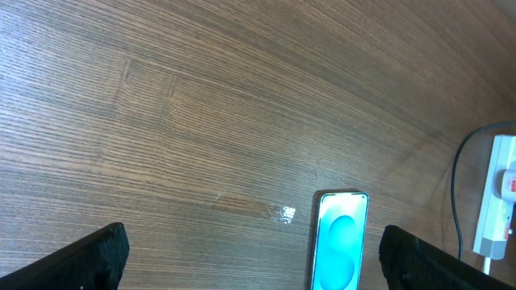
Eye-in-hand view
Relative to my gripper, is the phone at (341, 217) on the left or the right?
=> right
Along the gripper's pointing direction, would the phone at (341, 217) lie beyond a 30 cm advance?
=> nope
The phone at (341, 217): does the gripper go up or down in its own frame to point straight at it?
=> down
